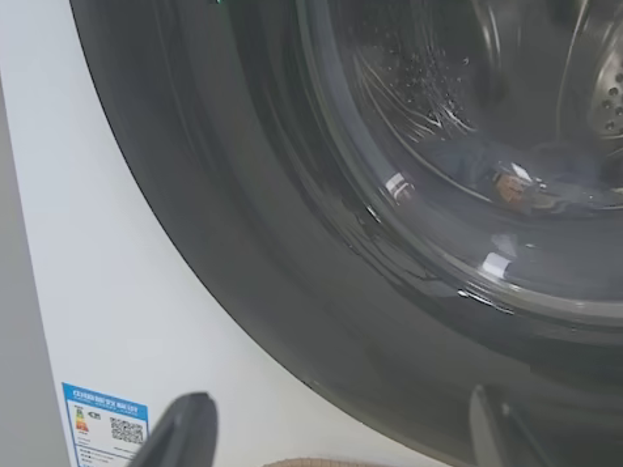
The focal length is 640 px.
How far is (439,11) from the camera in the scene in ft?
0.990

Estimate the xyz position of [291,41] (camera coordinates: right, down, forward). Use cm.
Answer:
(-0.8, -8.8, 30.5)

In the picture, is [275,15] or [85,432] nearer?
[275,15]

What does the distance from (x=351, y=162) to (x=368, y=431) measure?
0.203 meters

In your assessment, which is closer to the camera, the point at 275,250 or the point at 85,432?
the point at 275,250

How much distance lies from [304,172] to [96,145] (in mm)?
122

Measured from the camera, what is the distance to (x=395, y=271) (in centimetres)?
33.8

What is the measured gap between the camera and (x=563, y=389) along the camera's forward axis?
328 millimetres

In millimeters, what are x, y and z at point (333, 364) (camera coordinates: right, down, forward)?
(13, 76, 363)

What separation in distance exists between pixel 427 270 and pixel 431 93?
0.298ft

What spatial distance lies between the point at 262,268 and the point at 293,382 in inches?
4.61

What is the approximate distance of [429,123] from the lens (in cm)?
32.8

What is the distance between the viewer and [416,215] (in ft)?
1.122

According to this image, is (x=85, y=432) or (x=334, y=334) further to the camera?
(x=85, y=432)

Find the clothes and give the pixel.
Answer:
(558, 172)

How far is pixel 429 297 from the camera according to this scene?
0.339 metres

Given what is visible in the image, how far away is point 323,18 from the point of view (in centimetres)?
30.6

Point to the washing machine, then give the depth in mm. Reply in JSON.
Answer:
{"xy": [102, 268], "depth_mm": 411}

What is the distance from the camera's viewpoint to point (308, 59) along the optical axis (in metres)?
0.312
